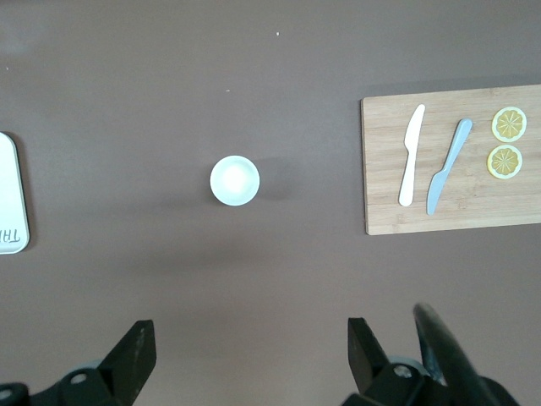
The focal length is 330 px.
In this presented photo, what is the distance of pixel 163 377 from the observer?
0.631 m

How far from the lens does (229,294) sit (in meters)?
0.609

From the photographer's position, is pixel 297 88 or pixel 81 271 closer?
pixel 297 88

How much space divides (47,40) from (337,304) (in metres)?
0.691

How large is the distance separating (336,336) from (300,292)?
11.1 centimetres

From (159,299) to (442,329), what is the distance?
0.579 m

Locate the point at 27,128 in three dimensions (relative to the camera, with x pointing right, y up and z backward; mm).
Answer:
(-435, 134, -575)

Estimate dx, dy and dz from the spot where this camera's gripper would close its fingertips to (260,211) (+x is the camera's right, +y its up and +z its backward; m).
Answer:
(-0.010, 0.048, -0.425)

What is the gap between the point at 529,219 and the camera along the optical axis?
572 millimetres

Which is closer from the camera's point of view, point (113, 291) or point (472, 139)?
point (472, 139)

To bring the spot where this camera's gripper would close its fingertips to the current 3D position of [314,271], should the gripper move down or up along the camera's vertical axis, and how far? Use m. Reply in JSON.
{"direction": "down", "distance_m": 0.064}

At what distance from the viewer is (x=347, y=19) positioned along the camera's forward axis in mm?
546

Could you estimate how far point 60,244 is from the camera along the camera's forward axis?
23.63 inches

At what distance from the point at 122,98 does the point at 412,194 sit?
53.1cm

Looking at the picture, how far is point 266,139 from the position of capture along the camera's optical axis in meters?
0.573

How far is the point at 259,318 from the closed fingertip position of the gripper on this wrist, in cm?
47.6

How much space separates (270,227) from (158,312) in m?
0.268

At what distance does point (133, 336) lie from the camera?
13.1 cm

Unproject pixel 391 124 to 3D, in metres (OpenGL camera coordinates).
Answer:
(0.202, 0.135, -0.553)

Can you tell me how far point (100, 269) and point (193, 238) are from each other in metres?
0.186

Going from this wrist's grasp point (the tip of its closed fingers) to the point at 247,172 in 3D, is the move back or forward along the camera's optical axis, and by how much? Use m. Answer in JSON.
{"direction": "forward", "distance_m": 0.352}

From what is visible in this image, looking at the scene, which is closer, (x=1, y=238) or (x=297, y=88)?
(x=297, y=88)

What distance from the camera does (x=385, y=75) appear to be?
0.557 meters

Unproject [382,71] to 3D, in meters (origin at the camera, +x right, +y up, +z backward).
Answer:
(0.188, 0.227, -0.556)

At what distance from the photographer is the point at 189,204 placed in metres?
0.589
